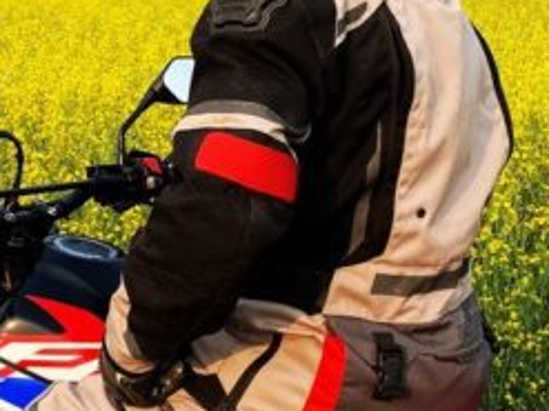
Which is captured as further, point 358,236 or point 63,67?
point 63,67

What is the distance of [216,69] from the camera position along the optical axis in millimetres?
2110

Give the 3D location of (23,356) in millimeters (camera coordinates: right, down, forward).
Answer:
(-519, 313, 2716)

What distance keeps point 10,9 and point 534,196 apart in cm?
1735

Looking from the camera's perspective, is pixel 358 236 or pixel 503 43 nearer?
pixel 358 236

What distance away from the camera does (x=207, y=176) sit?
204 cm

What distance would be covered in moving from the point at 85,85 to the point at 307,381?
8.63m

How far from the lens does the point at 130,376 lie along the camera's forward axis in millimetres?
2267

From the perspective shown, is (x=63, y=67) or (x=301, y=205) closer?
(x=301, y=205)

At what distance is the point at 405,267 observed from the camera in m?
2.19

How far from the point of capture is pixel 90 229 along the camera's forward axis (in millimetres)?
6098

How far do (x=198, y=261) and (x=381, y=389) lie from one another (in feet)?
1.22

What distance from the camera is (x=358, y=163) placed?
2.18m

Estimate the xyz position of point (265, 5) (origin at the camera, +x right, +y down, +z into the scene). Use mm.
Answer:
(-15, -312, 2090)

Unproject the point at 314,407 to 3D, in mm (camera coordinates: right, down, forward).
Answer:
(65, 332, 2192)

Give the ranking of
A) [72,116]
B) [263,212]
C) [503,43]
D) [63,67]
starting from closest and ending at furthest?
[263,212] < [72,116] < [63,67] < [503,43]

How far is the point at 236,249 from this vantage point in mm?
2050

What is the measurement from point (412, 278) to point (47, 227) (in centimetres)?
100

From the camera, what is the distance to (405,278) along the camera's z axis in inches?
86.5

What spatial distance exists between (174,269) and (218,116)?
252 millimetres

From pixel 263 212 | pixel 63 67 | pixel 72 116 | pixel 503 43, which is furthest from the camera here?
pixel 503 43

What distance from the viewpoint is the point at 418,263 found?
2.20 meters

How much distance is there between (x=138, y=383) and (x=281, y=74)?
0.60 m
